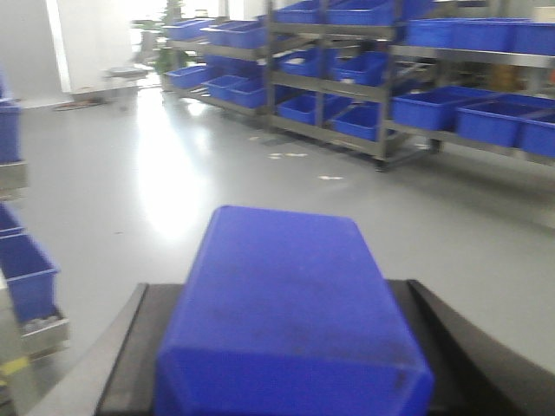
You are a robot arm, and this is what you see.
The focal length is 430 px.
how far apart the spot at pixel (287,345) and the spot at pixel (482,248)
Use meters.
2.21

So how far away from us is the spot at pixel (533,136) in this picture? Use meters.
2.15

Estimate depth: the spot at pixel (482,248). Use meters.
2.04

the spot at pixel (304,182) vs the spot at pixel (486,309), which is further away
spot at pixel (304,182)

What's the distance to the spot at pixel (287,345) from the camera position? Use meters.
0.07

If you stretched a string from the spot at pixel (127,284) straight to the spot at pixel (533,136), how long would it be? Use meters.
2.08

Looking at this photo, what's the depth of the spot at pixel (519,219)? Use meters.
2.28

